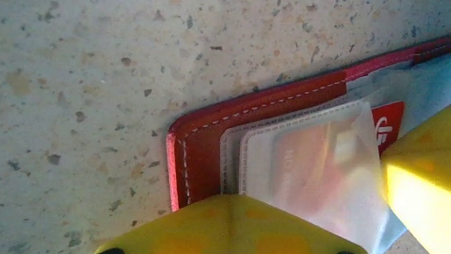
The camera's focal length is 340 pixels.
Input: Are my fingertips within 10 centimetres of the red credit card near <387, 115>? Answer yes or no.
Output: Yes.
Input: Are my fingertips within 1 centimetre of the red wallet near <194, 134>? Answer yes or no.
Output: No.
